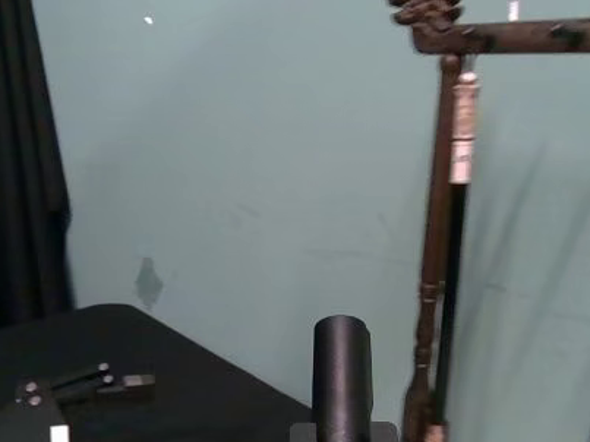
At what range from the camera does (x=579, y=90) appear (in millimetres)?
362

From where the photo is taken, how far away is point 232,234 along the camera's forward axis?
2.079 ft

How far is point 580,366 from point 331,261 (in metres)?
0.228

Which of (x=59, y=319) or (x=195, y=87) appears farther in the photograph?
(x=59, y=319)

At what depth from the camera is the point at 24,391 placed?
0.332 m

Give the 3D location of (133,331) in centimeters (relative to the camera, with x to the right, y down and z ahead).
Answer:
(-20.3, 14.0, 72.9)

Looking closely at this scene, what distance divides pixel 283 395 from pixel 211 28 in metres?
0.384

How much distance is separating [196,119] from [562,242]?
0.417 meters

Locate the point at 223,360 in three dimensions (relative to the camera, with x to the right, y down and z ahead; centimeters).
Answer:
(-8.0, 15.8, 64.4)

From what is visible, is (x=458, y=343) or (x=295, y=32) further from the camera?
(x=295, y=32)

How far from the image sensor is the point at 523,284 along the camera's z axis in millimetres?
400

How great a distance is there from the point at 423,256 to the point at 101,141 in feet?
2.007

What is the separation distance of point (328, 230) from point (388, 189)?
7.5cm

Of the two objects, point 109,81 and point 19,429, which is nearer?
point 19,429

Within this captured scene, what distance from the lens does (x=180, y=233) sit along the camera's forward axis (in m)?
0.712

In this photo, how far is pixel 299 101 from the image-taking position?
541 millimetres

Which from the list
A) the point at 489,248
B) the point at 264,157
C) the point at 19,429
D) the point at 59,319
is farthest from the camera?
the point at 59,319

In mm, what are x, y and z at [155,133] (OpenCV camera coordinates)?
(-169, -105, 718)

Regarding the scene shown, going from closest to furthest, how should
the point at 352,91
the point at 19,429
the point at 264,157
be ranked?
the point at 19,429
the point at 352,91
the point at 264,157

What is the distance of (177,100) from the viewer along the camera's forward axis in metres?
0.673

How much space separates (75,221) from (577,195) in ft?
2.532

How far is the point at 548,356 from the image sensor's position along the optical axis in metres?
0.390

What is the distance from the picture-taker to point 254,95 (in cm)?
57.9
